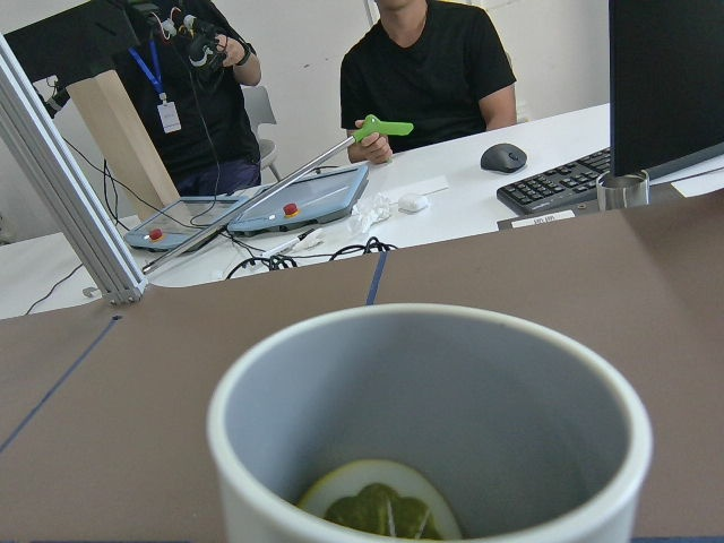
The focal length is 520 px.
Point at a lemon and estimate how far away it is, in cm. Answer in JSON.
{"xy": [376, 497], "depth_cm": 12.0}
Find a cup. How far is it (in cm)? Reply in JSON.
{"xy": [518, 423], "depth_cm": 12.0}
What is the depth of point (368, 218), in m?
1.024
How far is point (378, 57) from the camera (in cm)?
147.0
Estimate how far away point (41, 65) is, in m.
1.280
